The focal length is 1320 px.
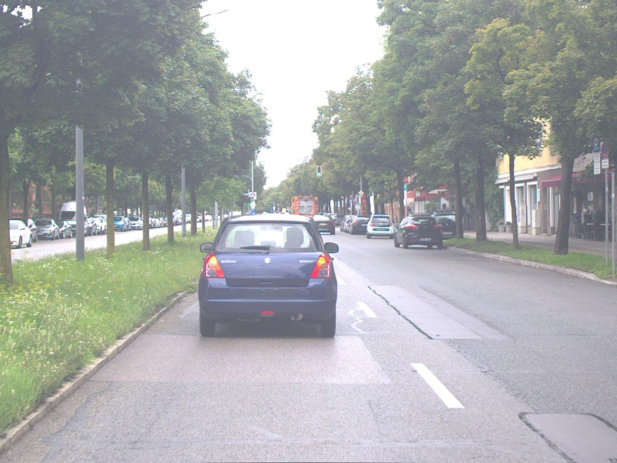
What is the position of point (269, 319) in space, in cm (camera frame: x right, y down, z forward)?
(-44, 100, 1504)

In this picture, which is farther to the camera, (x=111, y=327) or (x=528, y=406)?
(x=111, y=327)

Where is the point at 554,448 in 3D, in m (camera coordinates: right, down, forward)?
(1.61, 1.41, 8.68)

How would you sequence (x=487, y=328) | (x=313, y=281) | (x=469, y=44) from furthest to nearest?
(x=469, y=44) > (x=487, y=328) > (x=313, y=281)

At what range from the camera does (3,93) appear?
1960 centimetres

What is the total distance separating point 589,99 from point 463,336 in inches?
694

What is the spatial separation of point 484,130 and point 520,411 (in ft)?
121

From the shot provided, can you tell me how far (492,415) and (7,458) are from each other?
3.89 m

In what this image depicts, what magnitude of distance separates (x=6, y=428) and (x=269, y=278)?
23.2 feet

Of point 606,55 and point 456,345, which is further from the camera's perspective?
point 606,55

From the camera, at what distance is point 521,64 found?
40.4 m

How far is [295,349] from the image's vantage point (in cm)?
1468

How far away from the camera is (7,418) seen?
8.24 m

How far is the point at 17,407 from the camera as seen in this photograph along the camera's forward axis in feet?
27.9

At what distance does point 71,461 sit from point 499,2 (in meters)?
40.7

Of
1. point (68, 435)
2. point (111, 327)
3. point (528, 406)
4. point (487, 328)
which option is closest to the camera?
point (68, 435)

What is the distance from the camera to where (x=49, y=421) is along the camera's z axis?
9.28m

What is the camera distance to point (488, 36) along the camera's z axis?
46.2 metres

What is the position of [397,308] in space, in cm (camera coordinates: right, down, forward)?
(138, 119, 2066)

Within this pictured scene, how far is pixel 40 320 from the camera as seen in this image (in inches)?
512

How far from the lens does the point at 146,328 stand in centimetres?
1600

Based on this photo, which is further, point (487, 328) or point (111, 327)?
point (487, 328)

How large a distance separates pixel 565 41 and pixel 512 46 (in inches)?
77.2
